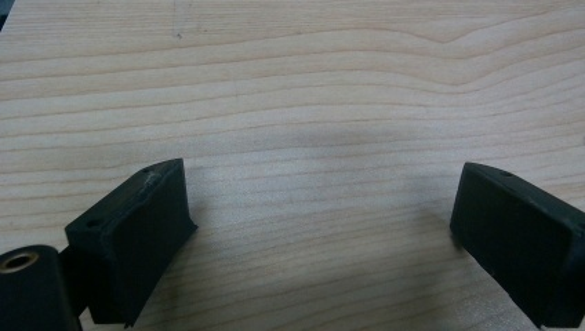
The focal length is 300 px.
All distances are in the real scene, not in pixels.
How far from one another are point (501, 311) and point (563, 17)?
0.468 feet

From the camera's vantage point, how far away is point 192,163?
107 millimetres

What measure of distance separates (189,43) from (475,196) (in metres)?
0.125

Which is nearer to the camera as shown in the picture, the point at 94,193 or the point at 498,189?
the point at 498,189

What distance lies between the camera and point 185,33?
0.135 meters

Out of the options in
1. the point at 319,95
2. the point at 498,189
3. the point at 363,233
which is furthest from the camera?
the point at 319,95

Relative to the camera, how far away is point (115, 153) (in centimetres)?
10.8

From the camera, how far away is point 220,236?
9.6cm

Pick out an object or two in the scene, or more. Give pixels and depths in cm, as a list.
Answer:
- table (304, 88): 12.2 cm

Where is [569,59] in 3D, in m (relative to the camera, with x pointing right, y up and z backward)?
(0.122, 0.046, -0.130)

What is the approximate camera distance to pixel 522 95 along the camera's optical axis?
12.1 centimetres

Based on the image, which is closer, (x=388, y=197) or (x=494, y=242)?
(x=494, y=242)

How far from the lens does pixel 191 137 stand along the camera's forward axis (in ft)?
0.366

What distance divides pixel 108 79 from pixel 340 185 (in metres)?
0.104

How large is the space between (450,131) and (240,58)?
0.090 meters

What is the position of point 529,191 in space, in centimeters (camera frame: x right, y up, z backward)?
(5.4, -0.6, -6.7)

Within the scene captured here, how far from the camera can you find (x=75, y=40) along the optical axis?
0.132 metres

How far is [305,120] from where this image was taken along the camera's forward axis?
115mm
